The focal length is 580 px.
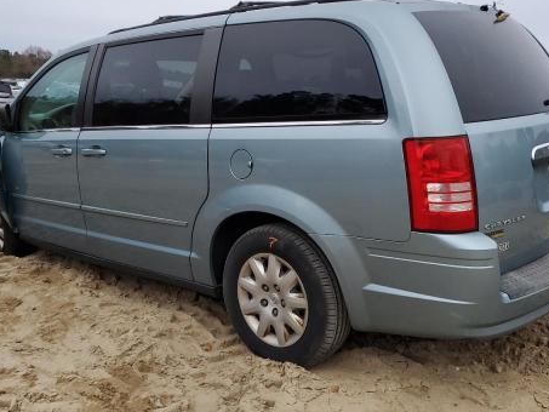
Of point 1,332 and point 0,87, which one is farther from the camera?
point 0,87

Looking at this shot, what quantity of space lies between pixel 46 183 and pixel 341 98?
2.48m

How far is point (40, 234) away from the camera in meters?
4.31

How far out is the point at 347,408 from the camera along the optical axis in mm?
2603

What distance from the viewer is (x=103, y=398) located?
267 cm

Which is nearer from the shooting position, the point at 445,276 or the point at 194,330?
the point at 445,276

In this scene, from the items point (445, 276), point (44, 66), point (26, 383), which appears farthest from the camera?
point (44, 66)

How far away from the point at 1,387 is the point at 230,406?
1.13m

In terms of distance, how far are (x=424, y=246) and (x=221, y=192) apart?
108 cm

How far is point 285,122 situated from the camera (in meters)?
2.73

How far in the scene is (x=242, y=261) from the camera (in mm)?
2940

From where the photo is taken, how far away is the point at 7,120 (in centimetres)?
435

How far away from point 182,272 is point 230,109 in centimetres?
99

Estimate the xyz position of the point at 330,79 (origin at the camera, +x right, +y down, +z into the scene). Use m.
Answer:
(0.26, -0.58, 2.65)

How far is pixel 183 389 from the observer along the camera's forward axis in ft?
9.07

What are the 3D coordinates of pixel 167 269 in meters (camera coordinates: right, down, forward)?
(-0.63, 0.37, 3.39)

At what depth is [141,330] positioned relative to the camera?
338 centimetres

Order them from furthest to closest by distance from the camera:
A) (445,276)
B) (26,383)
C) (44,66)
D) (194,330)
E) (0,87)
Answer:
(0,87)
(44,66)
(194,330)
(26,383)
(445,276)

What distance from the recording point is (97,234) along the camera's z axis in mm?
3774

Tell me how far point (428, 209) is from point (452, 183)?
5.5 inches

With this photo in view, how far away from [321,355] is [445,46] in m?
1.52

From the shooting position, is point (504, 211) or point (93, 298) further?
point (93, 298)

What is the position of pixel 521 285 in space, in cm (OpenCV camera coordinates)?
(105, 34, 252)
